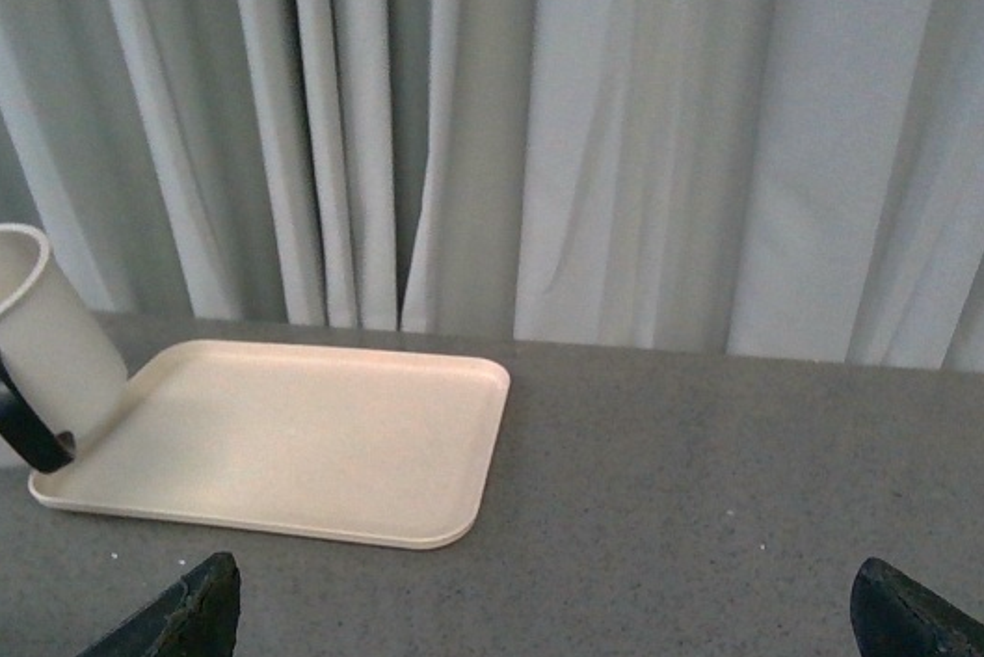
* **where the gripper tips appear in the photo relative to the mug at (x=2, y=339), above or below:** below
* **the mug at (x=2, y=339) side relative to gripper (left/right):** left
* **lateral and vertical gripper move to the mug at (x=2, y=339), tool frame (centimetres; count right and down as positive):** -26.3, 9.0
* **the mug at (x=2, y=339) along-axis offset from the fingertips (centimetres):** 27.6
